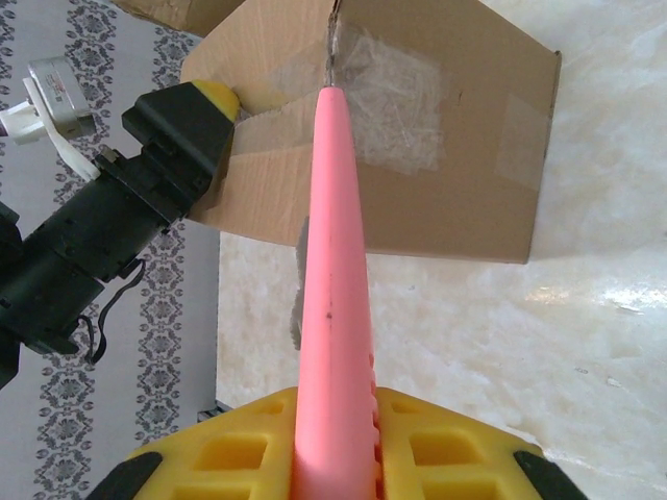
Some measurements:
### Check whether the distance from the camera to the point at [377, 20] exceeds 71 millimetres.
yes

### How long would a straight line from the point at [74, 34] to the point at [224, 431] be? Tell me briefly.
approx 822 millimetres

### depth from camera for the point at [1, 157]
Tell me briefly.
599 millimetres, roughly.

